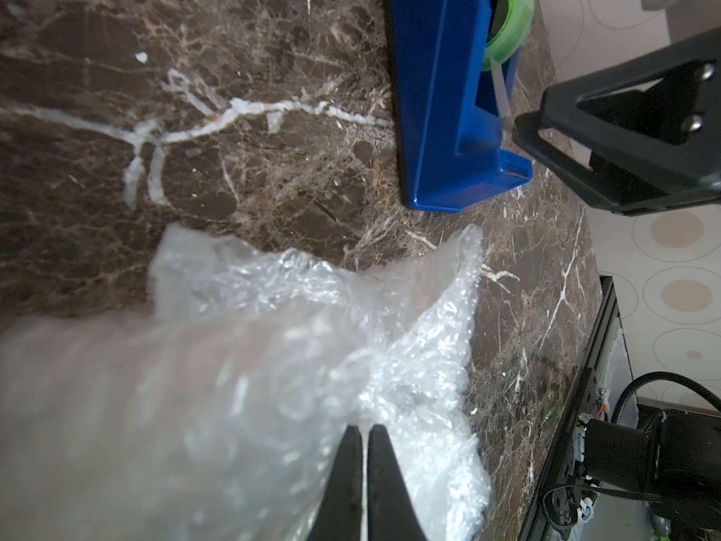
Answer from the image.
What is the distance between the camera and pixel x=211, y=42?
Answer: Approximately 0.138 meters.
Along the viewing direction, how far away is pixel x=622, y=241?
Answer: Approximately 0.517 meters.
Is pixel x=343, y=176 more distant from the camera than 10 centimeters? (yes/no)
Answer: Yes.
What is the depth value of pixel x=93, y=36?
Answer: Approximately 0.112 meters.
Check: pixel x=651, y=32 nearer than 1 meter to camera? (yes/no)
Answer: Yes.
